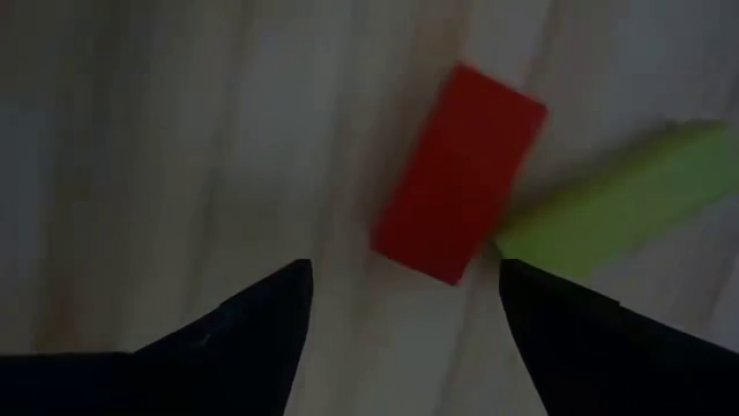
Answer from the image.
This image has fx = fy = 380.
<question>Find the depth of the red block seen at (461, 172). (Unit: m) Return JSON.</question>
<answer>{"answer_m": 0.103}</answer>
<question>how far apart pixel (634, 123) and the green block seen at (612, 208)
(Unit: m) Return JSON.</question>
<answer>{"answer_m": 0.035}</answer>
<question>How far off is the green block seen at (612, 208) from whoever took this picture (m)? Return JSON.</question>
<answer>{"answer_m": 0.111}</answer>
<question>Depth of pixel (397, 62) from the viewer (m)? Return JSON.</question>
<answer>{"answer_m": 0.116}</answer>
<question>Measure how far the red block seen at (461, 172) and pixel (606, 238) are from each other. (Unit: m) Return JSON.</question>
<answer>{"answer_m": 0.051}</answer>
